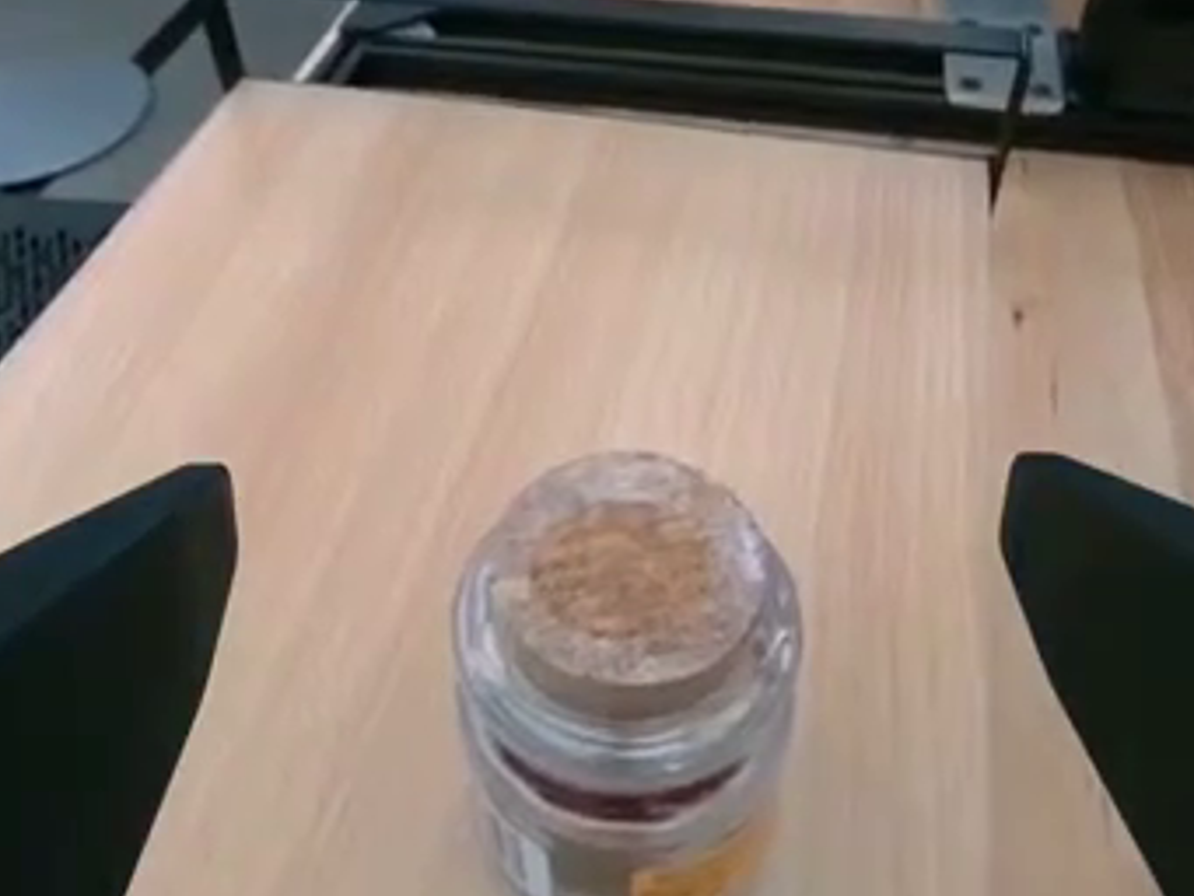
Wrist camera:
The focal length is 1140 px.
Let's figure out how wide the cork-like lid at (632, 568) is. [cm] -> 2.9 cm
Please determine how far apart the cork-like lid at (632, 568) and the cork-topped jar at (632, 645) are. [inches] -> 0.4 in
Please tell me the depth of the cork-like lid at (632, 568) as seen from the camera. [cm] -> 12.0 cm
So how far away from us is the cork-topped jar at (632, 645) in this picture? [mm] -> 114 mm
